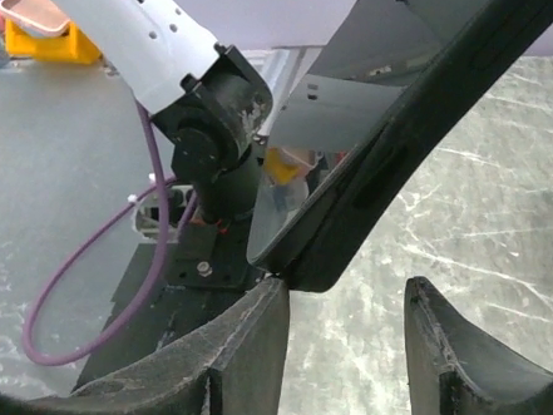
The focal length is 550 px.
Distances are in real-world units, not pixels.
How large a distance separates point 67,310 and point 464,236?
34.7 centimetres

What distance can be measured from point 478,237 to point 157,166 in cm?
27.2

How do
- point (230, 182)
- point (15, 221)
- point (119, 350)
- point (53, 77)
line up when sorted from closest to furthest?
point (119, 350), point (230, 182), point (15, 221), point (53, 77)

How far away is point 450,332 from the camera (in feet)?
0.308

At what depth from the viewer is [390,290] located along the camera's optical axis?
433 millimetres

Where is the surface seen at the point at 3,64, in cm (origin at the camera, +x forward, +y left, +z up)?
(87.3, 39.2, 20.8)

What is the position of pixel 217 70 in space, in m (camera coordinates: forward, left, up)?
(0.436, 0.043, 0.105)

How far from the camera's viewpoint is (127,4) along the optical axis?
399 mm

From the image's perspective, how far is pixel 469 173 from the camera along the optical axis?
505mm

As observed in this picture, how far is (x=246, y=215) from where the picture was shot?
506 millimetres

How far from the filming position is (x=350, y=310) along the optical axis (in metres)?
0.430

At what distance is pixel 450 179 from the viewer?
0.506m

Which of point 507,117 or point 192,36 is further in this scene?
point 507,117

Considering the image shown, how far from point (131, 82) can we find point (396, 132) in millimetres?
354

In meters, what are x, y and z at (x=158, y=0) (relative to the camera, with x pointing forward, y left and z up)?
(0.414, 0.082, 0.149)

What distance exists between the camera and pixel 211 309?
18.07 inches

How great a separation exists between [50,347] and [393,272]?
0.933ft

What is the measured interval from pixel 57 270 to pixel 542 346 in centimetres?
42.3

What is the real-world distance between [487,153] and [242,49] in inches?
15.14

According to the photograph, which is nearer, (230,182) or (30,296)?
(230,182)

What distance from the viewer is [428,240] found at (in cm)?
46.0

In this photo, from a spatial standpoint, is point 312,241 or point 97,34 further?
point 97,34

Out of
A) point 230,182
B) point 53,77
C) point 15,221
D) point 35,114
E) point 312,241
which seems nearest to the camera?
point 312,241
